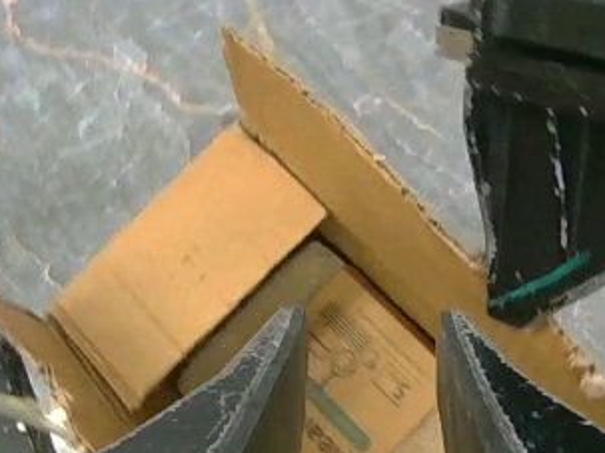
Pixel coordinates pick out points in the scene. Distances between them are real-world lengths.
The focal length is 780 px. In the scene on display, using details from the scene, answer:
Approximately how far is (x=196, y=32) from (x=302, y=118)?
0.287 m

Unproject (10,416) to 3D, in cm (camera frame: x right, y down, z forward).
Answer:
(-14.8, 9.7, 41.5)

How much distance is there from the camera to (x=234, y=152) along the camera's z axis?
0.319 metres

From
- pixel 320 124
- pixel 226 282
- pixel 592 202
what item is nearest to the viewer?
pixel 592 202

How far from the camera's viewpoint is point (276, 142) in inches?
11.87

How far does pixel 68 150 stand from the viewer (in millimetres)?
480

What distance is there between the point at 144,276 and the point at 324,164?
86mm

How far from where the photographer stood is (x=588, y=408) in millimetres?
212

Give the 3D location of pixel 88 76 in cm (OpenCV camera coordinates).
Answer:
(-13.2, -9.4, 50.2)

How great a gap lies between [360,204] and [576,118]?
11.3 cm

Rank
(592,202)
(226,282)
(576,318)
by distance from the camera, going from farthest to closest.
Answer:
(576,318), (226,282), (592,202)

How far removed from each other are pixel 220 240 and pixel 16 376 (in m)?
0.179

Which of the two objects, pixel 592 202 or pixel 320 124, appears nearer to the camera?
pixel 592 202

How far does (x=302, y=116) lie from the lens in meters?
0.263

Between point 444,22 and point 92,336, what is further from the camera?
point 92,336

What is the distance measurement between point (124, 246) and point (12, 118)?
0.210m

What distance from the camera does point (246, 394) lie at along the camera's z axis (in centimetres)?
10.3

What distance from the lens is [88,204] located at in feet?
1.536

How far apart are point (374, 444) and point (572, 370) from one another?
0.127 m

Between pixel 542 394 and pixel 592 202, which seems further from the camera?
pixel 592 202

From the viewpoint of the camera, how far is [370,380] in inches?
12.76

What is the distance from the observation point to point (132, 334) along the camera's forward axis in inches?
11.92

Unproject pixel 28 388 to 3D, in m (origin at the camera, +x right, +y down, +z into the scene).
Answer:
(-0.141, 0.084, 0.422)
